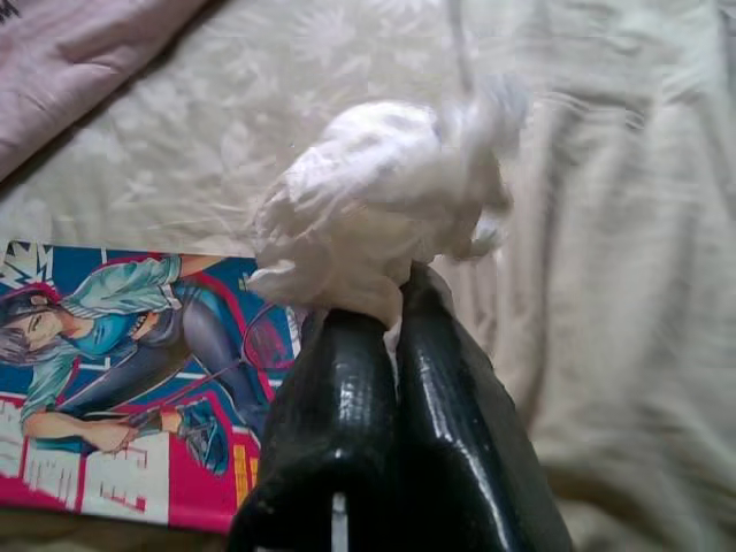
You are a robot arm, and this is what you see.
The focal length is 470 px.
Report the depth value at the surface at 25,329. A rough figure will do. 277 mm
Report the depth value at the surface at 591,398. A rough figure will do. 243 mm
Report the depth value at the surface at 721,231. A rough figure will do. 306 mm
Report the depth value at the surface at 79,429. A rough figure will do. 245 mm
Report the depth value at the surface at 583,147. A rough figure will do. 347 mm
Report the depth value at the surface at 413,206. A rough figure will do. 71 mm
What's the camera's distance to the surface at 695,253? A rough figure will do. 297 mm
